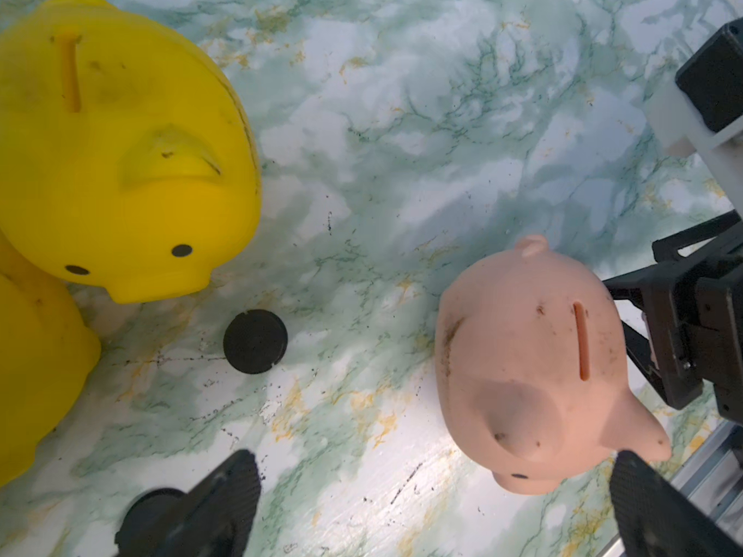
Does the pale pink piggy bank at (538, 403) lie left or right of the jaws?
right
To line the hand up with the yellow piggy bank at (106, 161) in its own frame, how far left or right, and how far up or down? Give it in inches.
4.4 to the left, 2.4 up
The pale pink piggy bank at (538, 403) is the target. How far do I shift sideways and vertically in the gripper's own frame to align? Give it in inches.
1.7 to the right, 0.9 down
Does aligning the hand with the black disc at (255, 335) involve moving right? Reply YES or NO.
NO
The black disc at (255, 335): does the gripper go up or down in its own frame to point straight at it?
down
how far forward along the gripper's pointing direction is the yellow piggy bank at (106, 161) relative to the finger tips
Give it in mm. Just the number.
66
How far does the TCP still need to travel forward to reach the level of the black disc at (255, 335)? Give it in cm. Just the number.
11.6
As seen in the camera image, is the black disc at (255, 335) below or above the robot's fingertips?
above
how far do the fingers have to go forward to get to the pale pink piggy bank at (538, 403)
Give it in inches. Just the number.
1.7
